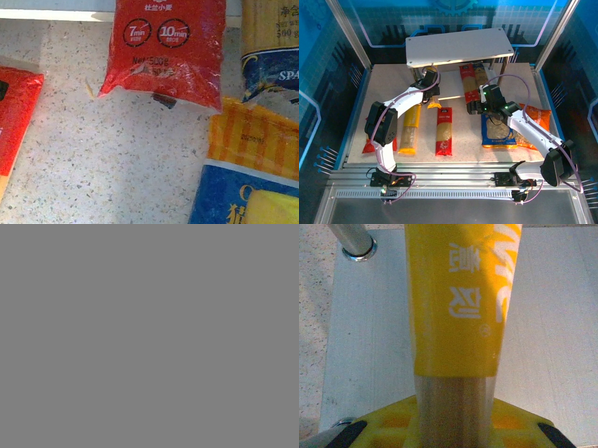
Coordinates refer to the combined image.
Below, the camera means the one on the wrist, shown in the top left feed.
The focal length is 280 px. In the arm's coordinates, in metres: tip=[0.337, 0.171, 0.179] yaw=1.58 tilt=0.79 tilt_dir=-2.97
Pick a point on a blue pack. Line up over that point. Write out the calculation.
Blue pack: at (290, 20)
Going straight down, the gripper lands at: (145, 199)
Offset right in the image ≈ 0.102 m
Offset up in the image ≈ 0.107 m
Image right, in the arm's axes = (cos(yaw), sin(yaw)) = (cos(1.58), sin(1.58)) = (-0.009, 1.000)
Image up, in the arm's axes = (-sin(yaw), cos(yaw)) = (-1.000, -0.009)
Move = offset right * image right + offset up * image up = 0.102 * (-0.009, 1.000) + 0.107 * (-1.000, -0.009) = (-0.108, 0.101) m
Target = tip + move = (0.337, 0.171) + (-0.108, 0.101) = (0.229, 0.272) m
Length of the move = sqrt((-0.108)^2 + 0.101^2) = 0.148 m
Already lined up (within 0.02 m)? 0.148 >= 0.02, so no
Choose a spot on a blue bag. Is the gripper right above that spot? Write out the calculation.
Blue bag: at (217, 215)
Going straight down, the gripper lands at: (145, 199)
Offset right in the image ≈ 0.054 m
Offset up in the image ≈ -0.011 m
Image right, in the arm's axes = (cos(yaw), sin(yaw)) = (cos(1.58), sin(1.58)) = (-0.009, 1.000)
Image up, in the arm's axes = (-sin(yaw), cos(yaw)) = (-1.000, -0.009)
Move = offset right * image right + offset up * image up = 0.054 * (-0.009, 1.000) + (-0.011) * (-1.000, -0.009) = (0.011, 0.054) m
Target = tip + move = (0.337, 0.171) + (0.011, 0.054) = (0.348, 0.225) m
Length of the move = sqrt(0.011^2 + 0.054^2) = 0.055 m
Lined up (within 0.02 m)? 0.055 >= 0.02, so no
